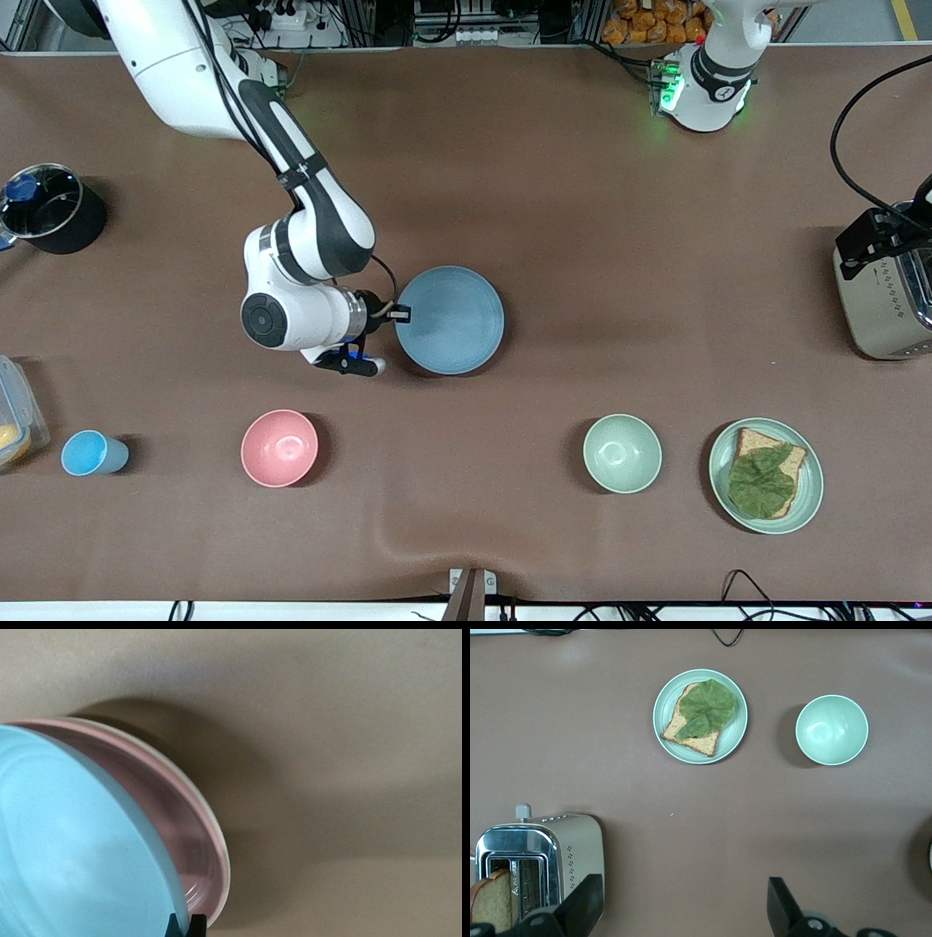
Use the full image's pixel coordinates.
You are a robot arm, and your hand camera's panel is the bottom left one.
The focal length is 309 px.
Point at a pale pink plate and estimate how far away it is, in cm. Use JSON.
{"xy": [192, 831], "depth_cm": 19.3}
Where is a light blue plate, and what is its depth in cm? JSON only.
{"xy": [56, 863], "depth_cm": 18.5}
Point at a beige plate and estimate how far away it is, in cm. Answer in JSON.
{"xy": [227, 877], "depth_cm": 18.8}
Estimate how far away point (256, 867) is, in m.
0.23
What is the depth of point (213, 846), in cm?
18.1
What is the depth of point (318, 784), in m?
0.18
